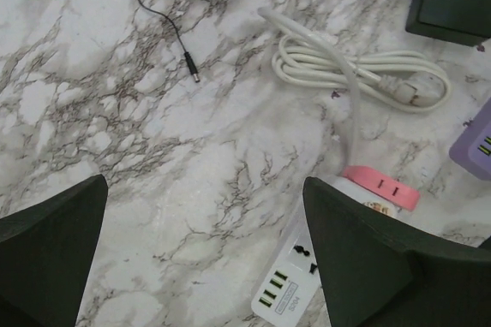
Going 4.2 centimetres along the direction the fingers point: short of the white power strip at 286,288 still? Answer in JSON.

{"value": false}

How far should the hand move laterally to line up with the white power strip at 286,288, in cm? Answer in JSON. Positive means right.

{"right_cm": 7.3}

